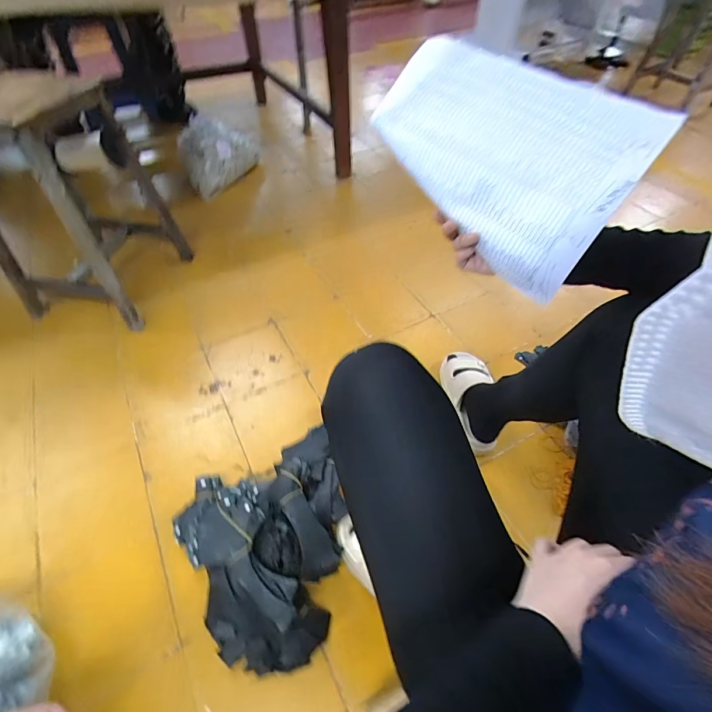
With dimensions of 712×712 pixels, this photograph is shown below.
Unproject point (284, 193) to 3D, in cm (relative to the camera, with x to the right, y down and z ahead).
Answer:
(-27.6, -62.9, 148.7)

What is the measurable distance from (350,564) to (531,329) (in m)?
0.710

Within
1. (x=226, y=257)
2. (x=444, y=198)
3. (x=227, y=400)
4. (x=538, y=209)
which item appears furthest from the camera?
(x=226, y=257)

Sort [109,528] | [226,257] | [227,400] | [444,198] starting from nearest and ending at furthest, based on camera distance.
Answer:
[444,198]
[109,528]
[227,400]
[226,257]

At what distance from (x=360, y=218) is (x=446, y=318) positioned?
61.1 cm

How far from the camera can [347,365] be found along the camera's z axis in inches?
17.60

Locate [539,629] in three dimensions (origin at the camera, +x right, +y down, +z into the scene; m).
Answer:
(0.148, 0.220, 0.320)

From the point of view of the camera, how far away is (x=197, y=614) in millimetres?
645

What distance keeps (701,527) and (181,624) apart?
716 mm

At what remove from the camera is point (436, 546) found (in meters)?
0.414

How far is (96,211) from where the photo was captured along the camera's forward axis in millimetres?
1362

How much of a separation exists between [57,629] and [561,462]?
0.938 meters

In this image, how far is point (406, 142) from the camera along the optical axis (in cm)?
44.6

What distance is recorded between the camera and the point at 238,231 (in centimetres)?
140.2

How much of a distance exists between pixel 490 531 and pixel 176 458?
0.652 metres

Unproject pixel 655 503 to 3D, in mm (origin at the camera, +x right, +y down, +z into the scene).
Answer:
(324, 159, 433)

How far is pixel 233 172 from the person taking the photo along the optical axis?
1.485 m

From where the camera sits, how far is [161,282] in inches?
49.14

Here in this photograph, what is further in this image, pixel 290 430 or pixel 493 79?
pixel 290 430

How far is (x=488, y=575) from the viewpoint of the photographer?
0.394 m

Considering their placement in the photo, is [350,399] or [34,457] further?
[34,457]

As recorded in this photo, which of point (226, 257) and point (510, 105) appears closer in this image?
point (510, 105)

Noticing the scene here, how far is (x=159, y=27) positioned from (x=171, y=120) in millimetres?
556
